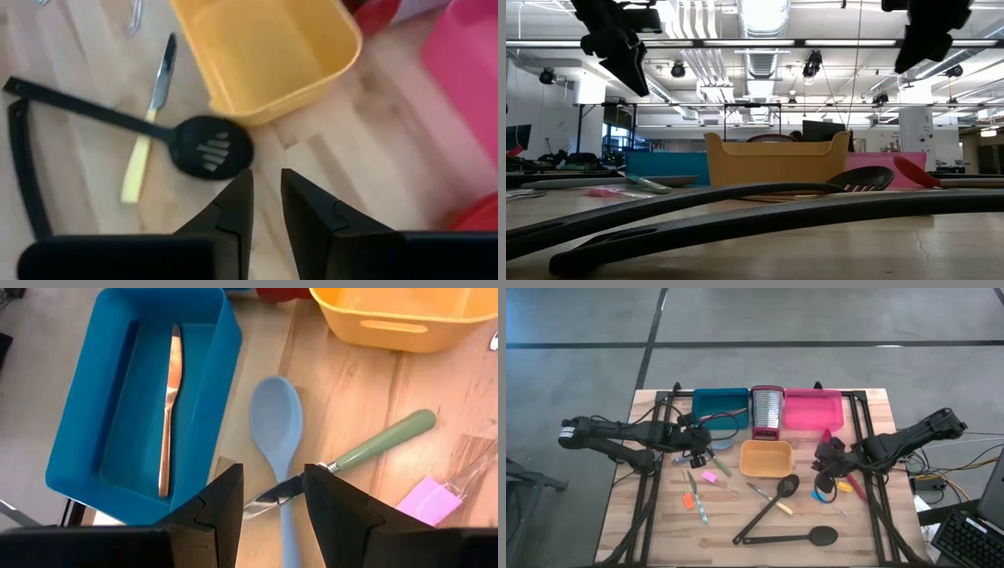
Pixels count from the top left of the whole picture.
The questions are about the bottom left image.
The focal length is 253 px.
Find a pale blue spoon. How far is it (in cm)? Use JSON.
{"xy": [274, 436], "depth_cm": 26.2}
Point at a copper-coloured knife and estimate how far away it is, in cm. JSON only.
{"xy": [169, 405], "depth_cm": 32.1}
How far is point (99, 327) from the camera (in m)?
0.316
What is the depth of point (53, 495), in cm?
160.6
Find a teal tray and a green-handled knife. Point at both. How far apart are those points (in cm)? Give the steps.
Teal tray: pixel (86, 436), depth ≈ 32.6 cm
Green-handled knife: pixel (373, 447), depth ≈ 23.6 cm
Offset in the image plane ≈ 33.1 cm
Depth offset = 32.6 − 23.6 = 9.0 cm
Distance = √(offset in the image plane² + depth offset²) = √(33.1² + 9.0²) = 34.3 cm
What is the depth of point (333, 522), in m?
0.076
